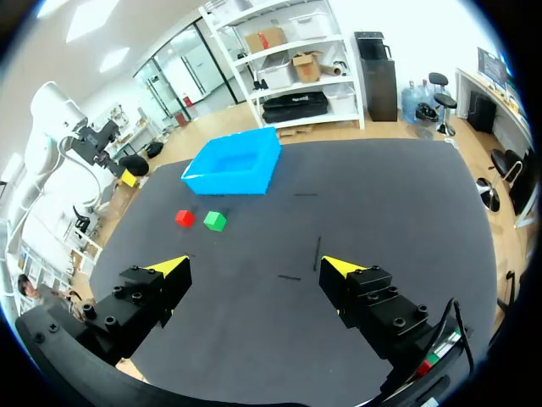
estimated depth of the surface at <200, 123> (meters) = 3.51
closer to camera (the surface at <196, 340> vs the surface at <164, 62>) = surface at <196, 340>
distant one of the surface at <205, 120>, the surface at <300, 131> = surface at <205, 120>
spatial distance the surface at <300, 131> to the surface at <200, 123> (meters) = 2.58
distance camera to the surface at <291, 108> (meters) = 1.71
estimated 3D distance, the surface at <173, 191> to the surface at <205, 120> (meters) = 3.47
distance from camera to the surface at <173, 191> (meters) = 0.57
